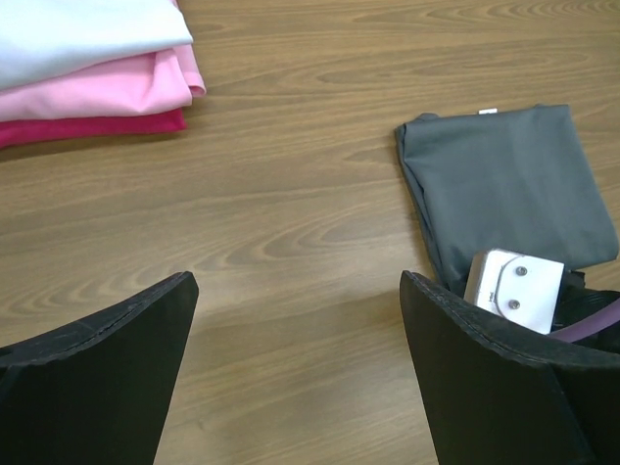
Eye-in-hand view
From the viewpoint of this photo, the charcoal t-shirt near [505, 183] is 42.6 cm away.
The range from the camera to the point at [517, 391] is 6.6 cm.
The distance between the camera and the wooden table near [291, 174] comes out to 38.0 cm.
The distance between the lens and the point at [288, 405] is 33.4 cm.
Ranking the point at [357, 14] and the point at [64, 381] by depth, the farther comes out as the point at [357, 14].
